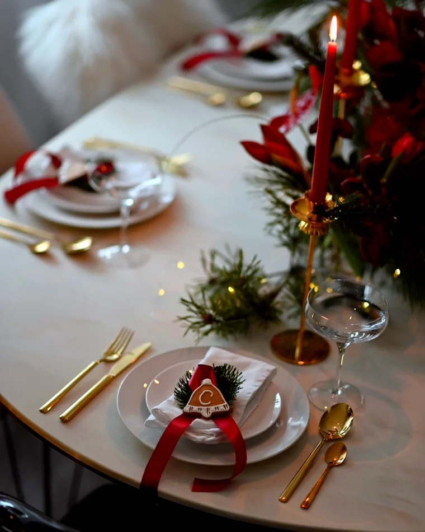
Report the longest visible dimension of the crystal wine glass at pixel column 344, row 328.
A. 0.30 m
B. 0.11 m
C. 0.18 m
C. 0.18 m

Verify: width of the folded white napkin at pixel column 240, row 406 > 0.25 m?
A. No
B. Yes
A. No

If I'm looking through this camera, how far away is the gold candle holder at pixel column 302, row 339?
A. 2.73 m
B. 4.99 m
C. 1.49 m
C. 1.49 m

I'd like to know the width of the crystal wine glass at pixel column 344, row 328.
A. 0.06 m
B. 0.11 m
B. 0.11 m

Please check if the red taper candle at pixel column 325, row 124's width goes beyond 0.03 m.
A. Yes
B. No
B. No

